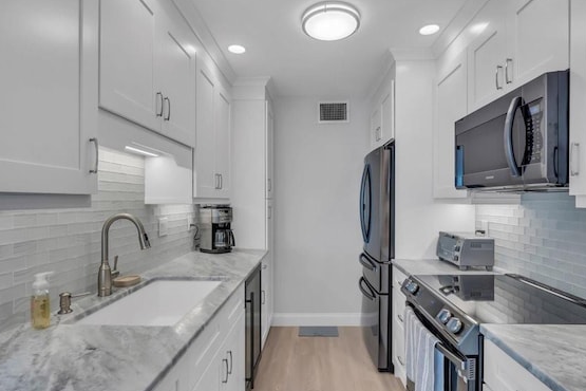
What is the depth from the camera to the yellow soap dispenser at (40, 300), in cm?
113.1
